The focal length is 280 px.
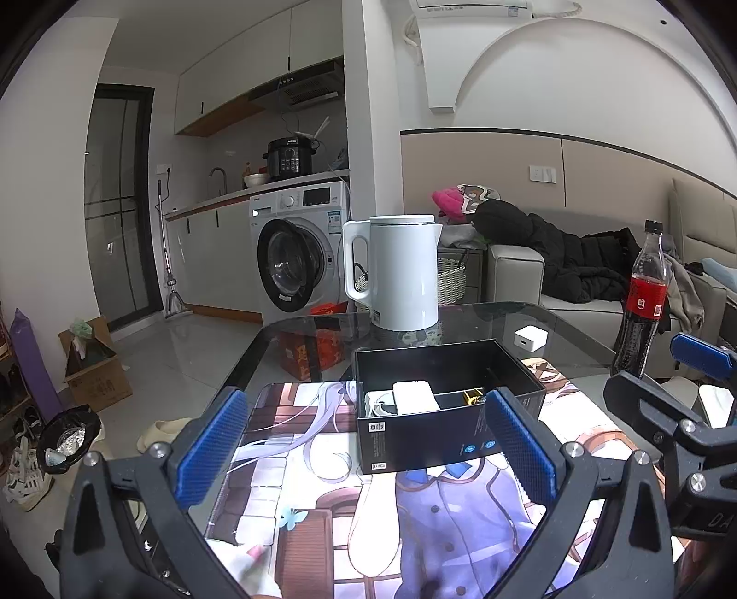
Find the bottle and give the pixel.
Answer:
[643,300]

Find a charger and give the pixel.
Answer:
[413,396]

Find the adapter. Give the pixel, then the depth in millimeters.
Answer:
[531,339], 424 millimeters

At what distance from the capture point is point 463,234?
4.254ft

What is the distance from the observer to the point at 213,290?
1.935 m

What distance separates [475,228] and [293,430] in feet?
3.862

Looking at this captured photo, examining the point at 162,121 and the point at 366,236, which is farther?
the point at 162,121

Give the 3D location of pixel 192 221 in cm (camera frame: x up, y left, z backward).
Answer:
(65.0, 134.4, -181.1)

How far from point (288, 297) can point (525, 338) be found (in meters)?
1.190

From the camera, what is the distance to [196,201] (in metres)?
2.186

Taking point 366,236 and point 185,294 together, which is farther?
point 185,294

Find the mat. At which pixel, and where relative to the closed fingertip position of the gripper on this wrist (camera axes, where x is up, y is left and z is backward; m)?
(415, 516), offset (-0.135, -0.039, -0.050)

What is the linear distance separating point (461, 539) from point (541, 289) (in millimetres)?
936

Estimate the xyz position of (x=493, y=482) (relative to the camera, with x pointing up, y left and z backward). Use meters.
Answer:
(-0.159, -0.114, -0.201)

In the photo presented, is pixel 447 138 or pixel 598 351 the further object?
pixel 447 138

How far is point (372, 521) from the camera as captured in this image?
17.9 centimetres

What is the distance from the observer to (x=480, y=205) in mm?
1127

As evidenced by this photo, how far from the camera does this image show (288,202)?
133.7 centimetres

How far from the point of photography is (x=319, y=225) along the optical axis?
4.325 ft

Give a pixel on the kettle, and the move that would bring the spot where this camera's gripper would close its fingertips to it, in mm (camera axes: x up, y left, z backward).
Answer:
[399,272], offset (98, -61, -396)

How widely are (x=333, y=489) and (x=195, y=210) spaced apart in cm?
219.2

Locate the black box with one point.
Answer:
[442, 406]

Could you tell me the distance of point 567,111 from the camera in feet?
3.630
